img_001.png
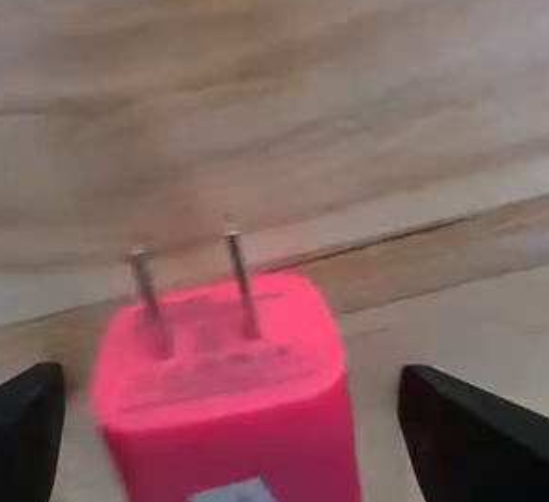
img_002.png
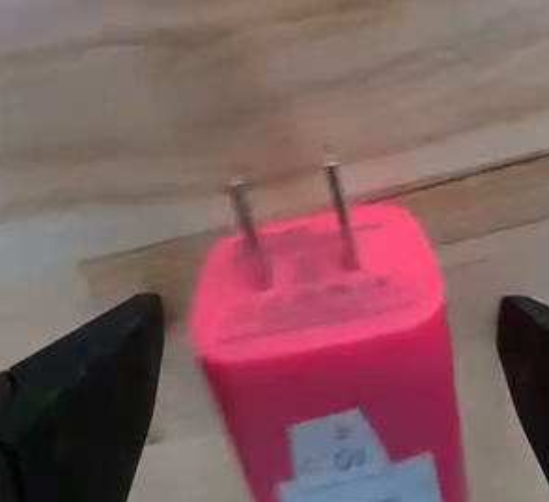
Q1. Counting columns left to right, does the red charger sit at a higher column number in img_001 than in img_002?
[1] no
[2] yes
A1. [1]

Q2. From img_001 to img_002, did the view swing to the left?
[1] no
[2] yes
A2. [2]

